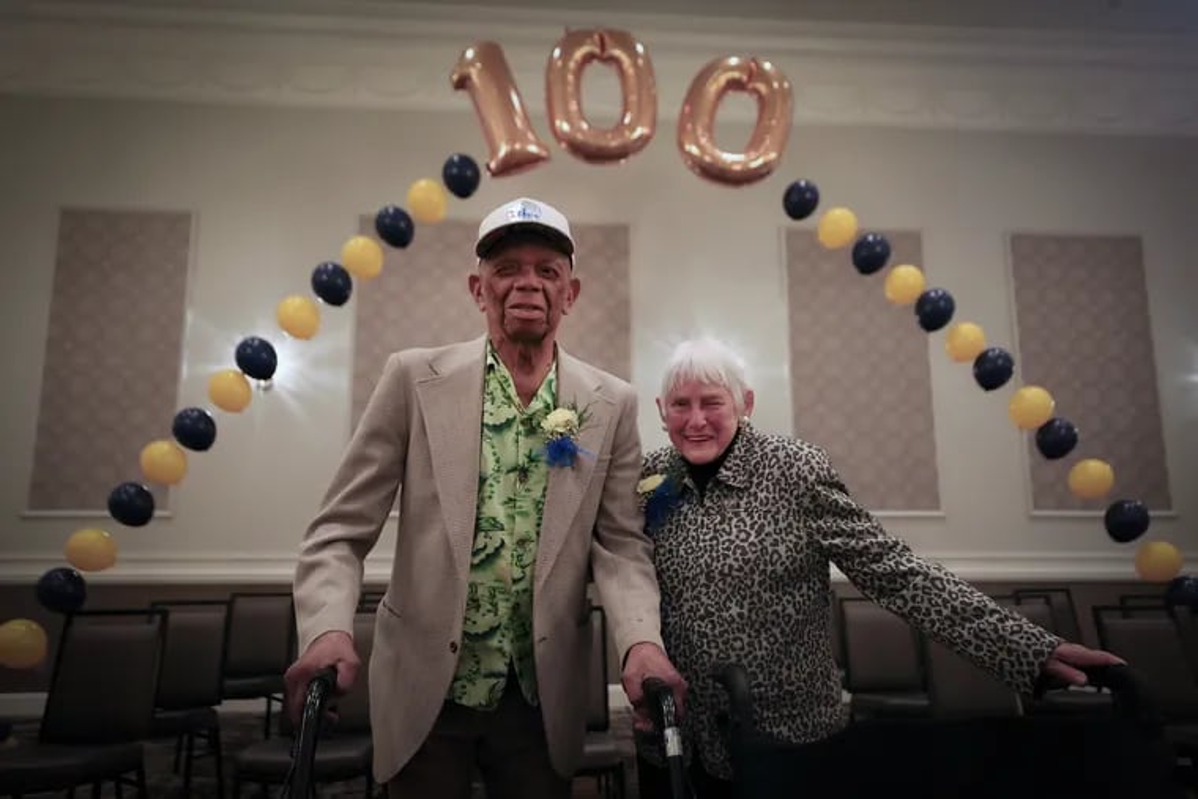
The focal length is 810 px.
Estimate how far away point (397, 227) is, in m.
5.266
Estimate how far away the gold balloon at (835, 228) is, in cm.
571.5
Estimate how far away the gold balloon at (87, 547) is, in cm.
484.4
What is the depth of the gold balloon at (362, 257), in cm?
545.7
